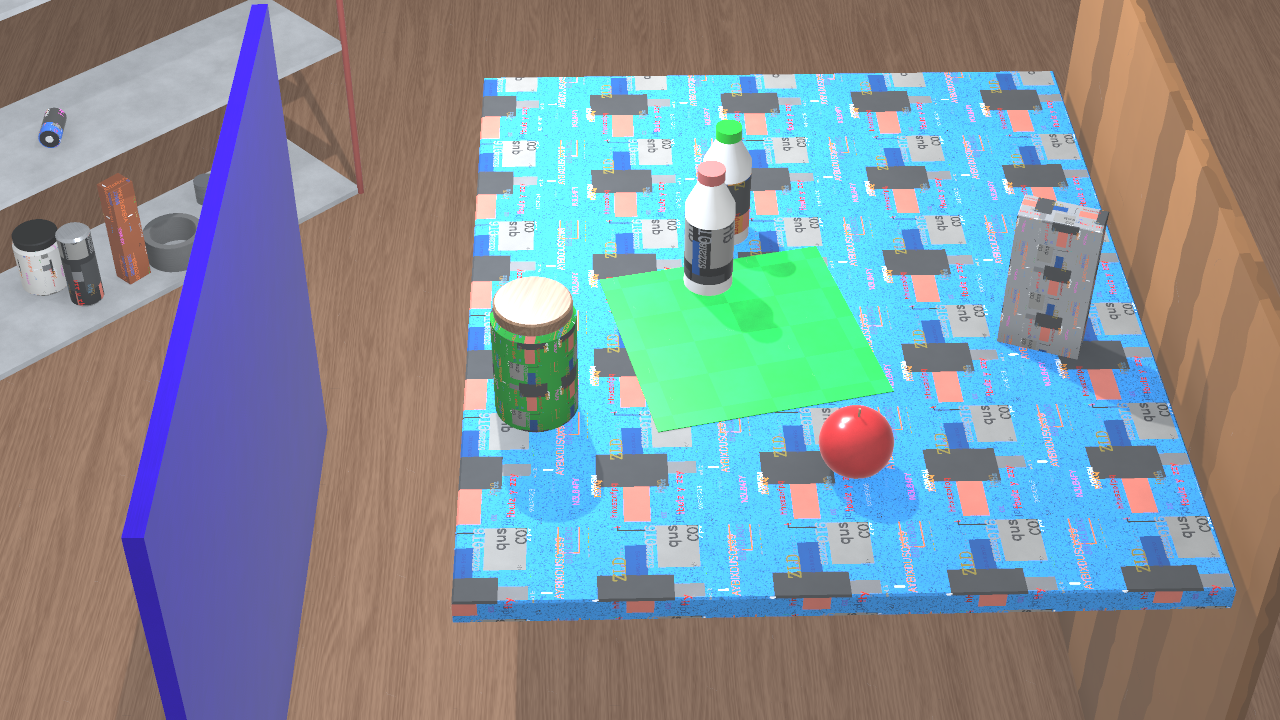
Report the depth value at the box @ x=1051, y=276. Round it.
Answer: 7 ft
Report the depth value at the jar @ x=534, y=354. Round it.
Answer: 6 ft
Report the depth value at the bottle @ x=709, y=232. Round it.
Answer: 7 ft
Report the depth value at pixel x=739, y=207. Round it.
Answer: 7 ft
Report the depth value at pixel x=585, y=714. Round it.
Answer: 8 ft
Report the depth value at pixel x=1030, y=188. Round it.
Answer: 7 ft
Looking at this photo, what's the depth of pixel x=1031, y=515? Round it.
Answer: 6 ft
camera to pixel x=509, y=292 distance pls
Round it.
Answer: 6 ft
